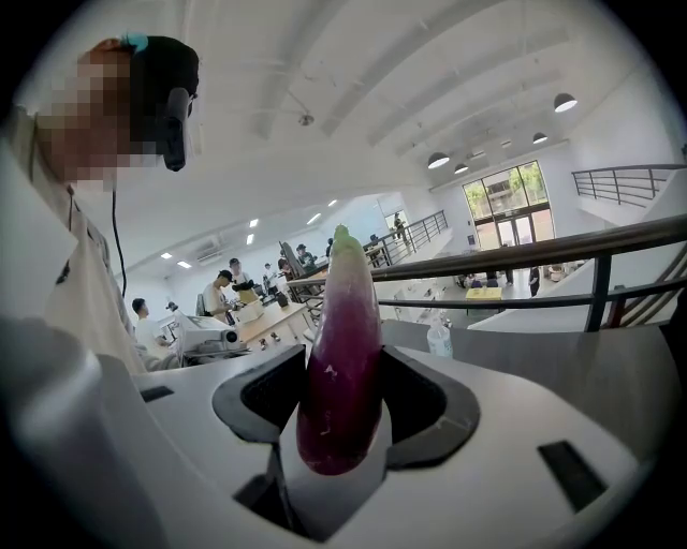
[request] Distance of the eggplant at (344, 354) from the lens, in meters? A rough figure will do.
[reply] I'd estimate 0.09m.
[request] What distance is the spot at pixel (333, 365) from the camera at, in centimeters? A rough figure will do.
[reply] I'd estimate 9cm.
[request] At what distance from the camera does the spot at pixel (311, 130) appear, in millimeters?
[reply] Depth: 2784mm.
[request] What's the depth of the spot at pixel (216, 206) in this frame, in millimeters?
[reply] It's about 1977mm away.
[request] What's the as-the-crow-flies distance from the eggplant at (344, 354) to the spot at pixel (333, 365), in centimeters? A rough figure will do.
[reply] They're about 1cm apart.
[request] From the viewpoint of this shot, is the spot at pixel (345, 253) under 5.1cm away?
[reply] No.
